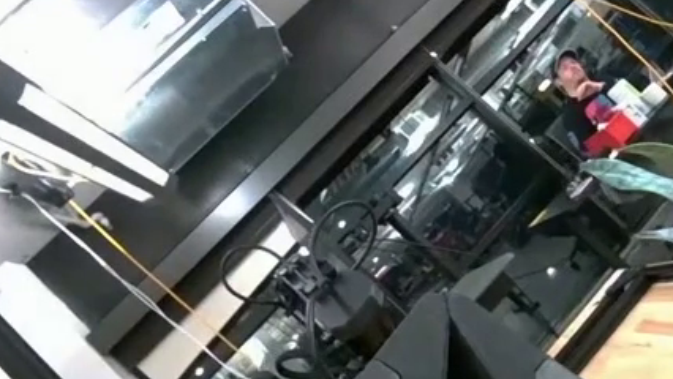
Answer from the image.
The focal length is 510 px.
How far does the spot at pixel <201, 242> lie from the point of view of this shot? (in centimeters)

Looks like 383.1 cm.

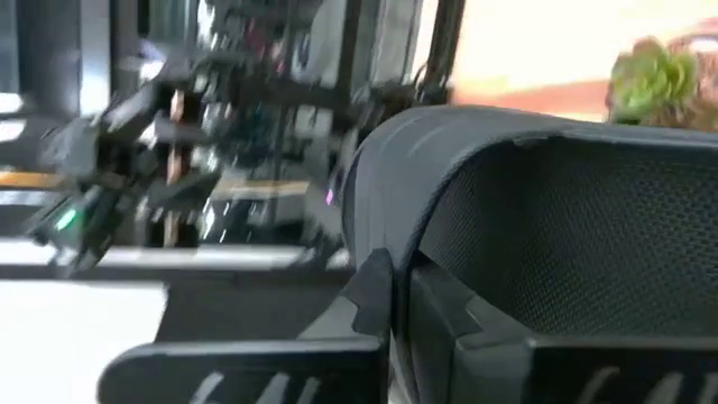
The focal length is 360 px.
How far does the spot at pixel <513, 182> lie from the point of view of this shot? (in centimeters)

Looks like 14.9 cm.

